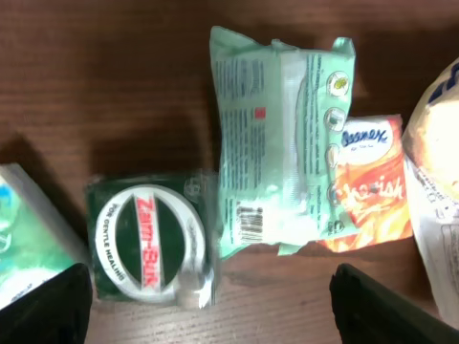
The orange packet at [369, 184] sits 121 mm from the gripper's fingertips.
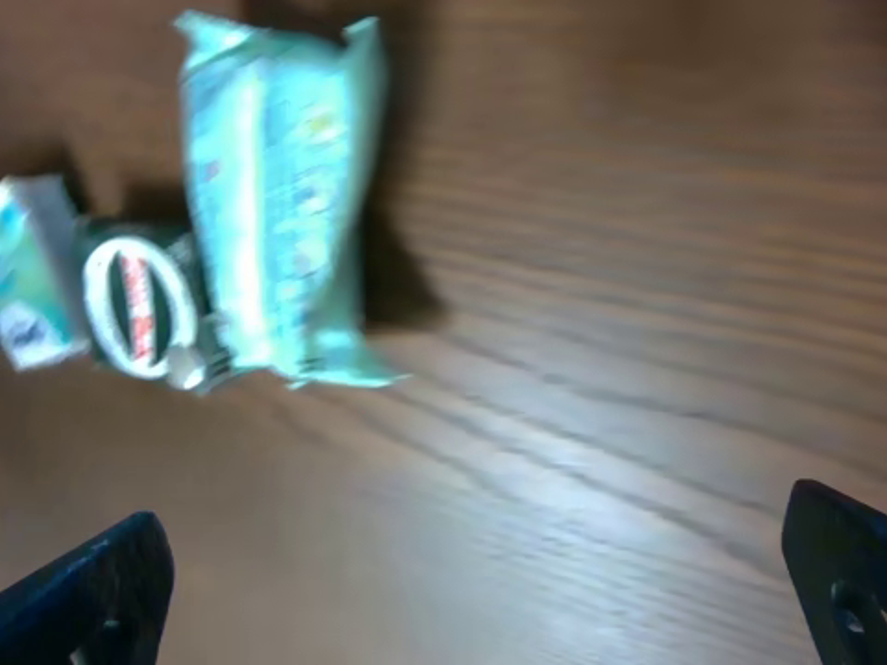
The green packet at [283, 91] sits 133 mm from the gripper's fingertips.
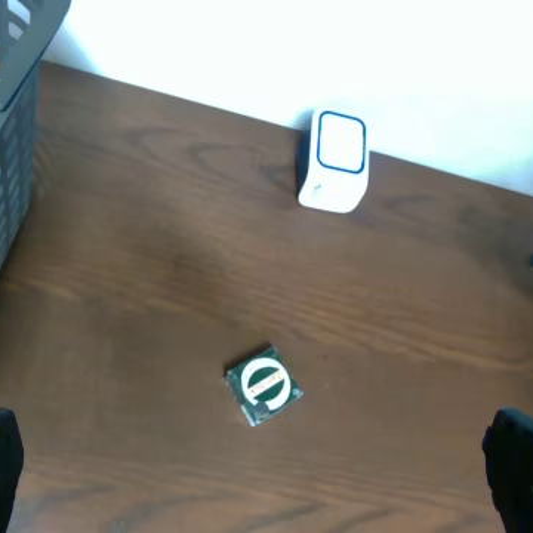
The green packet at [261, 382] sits 434 mm from the gripper's fingertips.
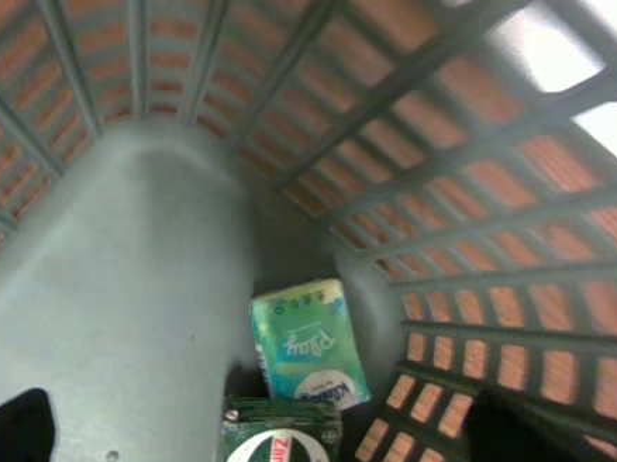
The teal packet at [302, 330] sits 168 mm from the gripper's fingertips.
